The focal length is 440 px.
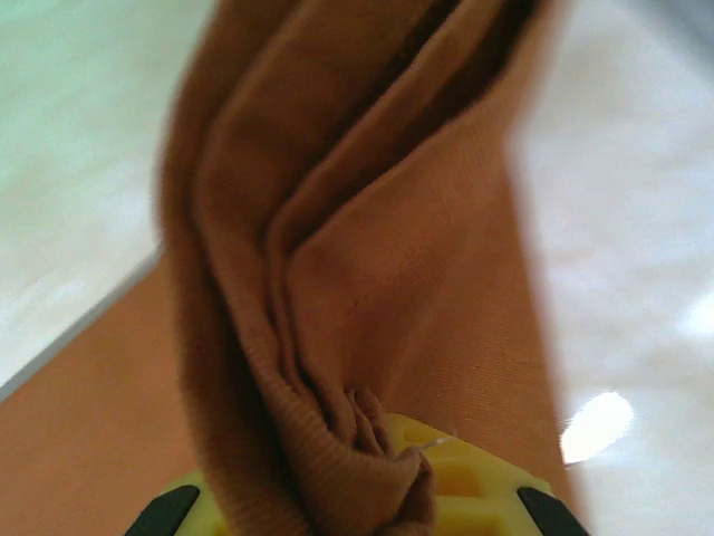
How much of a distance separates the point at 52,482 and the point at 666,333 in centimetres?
25.5

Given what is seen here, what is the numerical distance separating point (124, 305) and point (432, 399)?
131 mm

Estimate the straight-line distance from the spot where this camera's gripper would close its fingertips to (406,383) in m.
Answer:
0.071

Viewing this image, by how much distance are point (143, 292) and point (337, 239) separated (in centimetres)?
8.9

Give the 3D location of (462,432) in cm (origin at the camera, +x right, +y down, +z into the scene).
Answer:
(3.9, 5.9, 16.1)

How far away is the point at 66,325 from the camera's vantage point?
0.187 metres

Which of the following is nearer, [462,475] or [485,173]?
[462,475]

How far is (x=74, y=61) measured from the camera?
181 millimetres

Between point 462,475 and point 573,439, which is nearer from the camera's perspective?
point 462,475

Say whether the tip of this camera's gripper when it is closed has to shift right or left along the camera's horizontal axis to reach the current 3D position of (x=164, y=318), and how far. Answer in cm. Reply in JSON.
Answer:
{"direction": "left", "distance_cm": 8.0}

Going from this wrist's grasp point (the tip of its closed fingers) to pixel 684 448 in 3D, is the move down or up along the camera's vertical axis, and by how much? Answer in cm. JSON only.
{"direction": "down", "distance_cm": 2.8}

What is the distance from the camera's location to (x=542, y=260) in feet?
0.525

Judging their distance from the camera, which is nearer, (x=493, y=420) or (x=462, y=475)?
(x=462, y=475)

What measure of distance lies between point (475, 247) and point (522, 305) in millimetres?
28

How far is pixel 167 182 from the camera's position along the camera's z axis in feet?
0.542

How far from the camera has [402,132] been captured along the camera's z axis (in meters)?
0.158

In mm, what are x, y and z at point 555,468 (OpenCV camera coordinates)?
(73, 73, 162)

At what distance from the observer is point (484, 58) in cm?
15.5

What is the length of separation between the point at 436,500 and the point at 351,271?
0.325 feet

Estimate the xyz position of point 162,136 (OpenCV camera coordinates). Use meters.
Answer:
(-0.078, -0.055, 0.176)

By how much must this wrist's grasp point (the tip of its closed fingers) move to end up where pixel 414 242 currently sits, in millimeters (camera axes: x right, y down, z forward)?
(20, -46, 62)

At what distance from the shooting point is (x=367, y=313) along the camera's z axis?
0.518 feet

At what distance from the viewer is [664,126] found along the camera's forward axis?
0.153 m

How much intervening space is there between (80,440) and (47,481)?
0.088 ft

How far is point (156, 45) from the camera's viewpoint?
0.176 m
